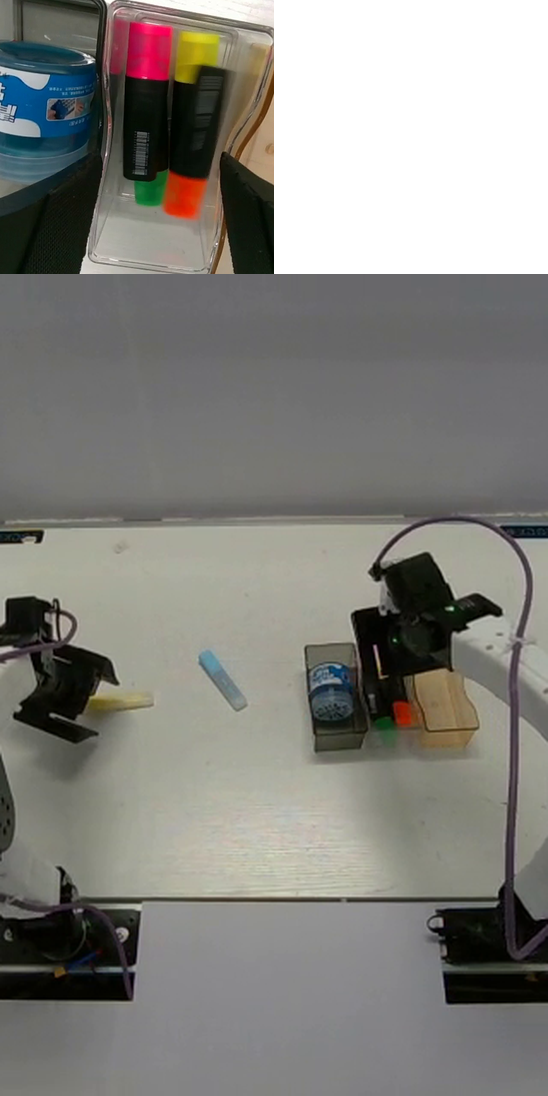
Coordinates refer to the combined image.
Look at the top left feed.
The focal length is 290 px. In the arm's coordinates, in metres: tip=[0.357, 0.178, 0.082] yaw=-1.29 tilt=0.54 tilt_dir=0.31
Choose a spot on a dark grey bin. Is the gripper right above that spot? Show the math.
Dark grey bin: at (49, 9)
Going straight down, the gripper lands at: (164, 129)
Error right in the image ≈ -0.076 m
Error up in the image ≈ 0.075 m
Image right, in the arm's axes = (cos(yaw), sin(yaw)) = (cos(-1.29), sin(-1.29)) = (0.277, -0.961)
Image up, in the arm's axes = (-sin(yaw), cos(yaw)) = (0.961, 0.277)
Move = error right · image right + error up · image up = -0.076 · (0.277, -0.961) + 0.075 · (0.961, 0.277) = (0.051, 0.094) m
New position = tip + move = (0.357, 0.178) + (0.051, 0.094) = (0.408, 0.272) m
Distance to move = √(0.051² + 0.094²) = 0.107 m
Lined up (within 0.02 m)? 0.107 ≥ 0.02, so no
